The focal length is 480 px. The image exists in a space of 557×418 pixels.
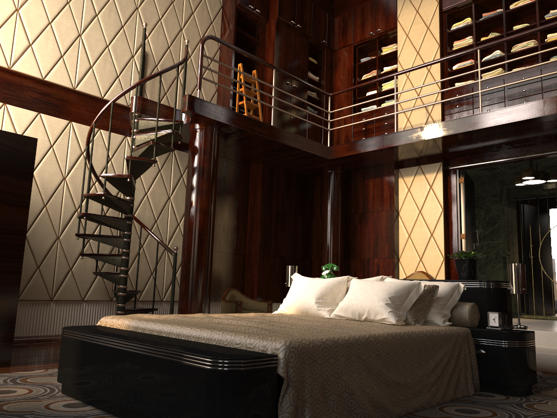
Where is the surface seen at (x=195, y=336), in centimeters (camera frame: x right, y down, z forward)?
(-36, 55, 209)

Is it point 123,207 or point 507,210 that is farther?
point 507,210

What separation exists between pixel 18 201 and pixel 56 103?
1910mm

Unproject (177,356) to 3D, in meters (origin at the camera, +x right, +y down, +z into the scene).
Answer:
(-0.37, 0.54, 1.76)

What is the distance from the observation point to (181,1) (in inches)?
235

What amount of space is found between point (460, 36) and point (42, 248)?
18.3 feet

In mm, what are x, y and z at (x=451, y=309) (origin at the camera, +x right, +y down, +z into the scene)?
(1093, 633, 3043)

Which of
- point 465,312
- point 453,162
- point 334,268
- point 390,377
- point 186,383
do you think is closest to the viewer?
point 186,383

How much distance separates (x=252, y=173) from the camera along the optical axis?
256 inches

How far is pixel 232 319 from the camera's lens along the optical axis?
8.10ft

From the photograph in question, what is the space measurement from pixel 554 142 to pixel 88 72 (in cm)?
496

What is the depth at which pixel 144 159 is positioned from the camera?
429 centimetres

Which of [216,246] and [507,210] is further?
[507,210]

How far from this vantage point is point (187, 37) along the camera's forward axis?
598 cm

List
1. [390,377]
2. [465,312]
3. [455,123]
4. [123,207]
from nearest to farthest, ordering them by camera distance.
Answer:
[390,377] < [465,312] < [123,207] < [455,123]

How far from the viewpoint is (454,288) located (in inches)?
120

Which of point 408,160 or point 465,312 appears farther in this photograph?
point 408,160

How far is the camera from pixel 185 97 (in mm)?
4635

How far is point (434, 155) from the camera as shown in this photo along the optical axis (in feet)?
19.1

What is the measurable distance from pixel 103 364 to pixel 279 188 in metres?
4.63

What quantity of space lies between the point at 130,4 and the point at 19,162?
2922mm

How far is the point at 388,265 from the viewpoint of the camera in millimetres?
6067

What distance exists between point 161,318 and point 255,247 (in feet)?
11.9
